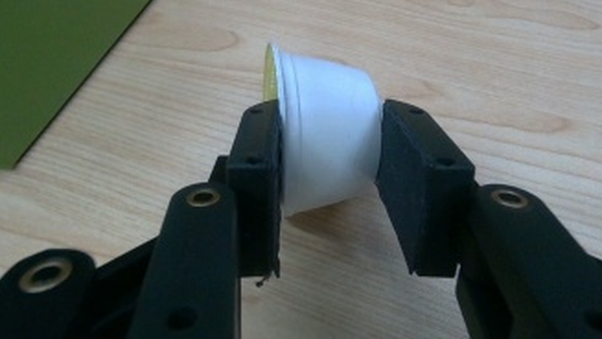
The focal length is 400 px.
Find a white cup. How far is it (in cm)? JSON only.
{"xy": [323, 91], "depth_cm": 10.0}
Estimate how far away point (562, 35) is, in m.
0.17
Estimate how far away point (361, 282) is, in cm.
12.1
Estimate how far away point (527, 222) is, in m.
0.06
